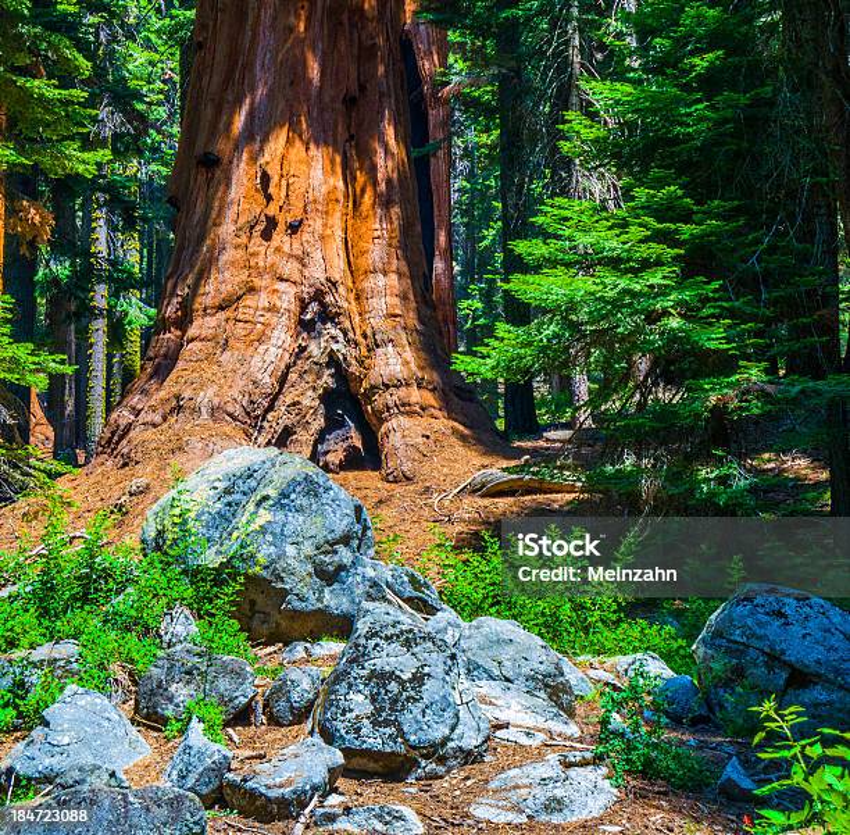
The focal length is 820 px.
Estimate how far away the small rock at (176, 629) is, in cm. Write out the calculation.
Edge pixels: (178, 604), (178, 645)
Physical span ≈ 28.3 cm
Span in pixels = 645 - 604 = 41 px
Depth = focal length × physical span / span in pixels = 820 × 28.3 / 41 = 566.0 cm
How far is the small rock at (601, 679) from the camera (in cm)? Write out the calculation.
Edge pixels: (585, 673), (620, 682)
Physical span ≈ 26.2 cm
Span in pixels = √((620 - 585)² + (682 - 673)²) = 36 px
Depth = focal length × physical span / span in pixels = 820 × 26.2 / 36 = 596.8 cm
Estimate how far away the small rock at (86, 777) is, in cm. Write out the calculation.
Edge pixels: (52, 784), (127, 780)
Physical span ≈ 32.6 cm
Span in pixels = √((127 - 52)² + (784 - 780)²) = 75 px
Depth = focal length × physical span / span in pixels = 820 × 32.6 / 75 = 356.4 cm
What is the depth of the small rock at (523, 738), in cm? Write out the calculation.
Edge pixels: (494, 732), (546, 741)
Physical span ≈ 30.3 cm
Span in pixels = √((546 - 494)² + (741 - 732)²) = 53 px
Depth = focal length × physical span / span in pixels = 820 × 30.3 / 53 = 468.8 cm
